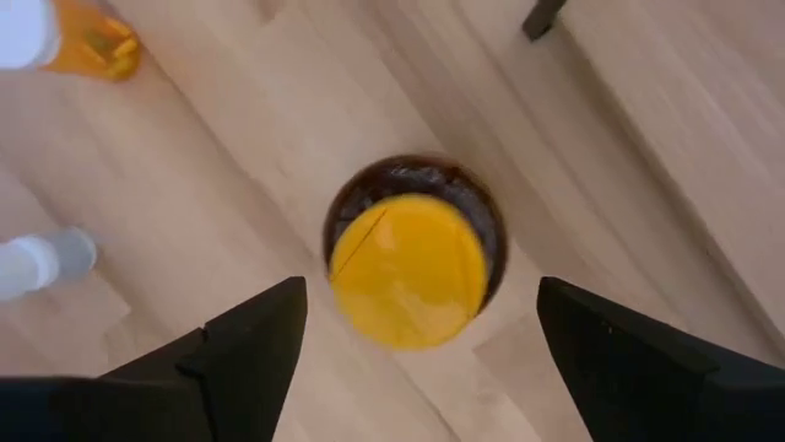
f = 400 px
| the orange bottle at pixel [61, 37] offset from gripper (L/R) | left by 17.5 cm |
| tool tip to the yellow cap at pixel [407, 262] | 1.0 cm |
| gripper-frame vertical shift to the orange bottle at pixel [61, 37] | up by 7.4 cm |
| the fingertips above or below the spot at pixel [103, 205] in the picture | below |
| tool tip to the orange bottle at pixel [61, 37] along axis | 12.1 cm |
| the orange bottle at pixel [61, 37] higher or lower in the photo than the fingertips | higher |
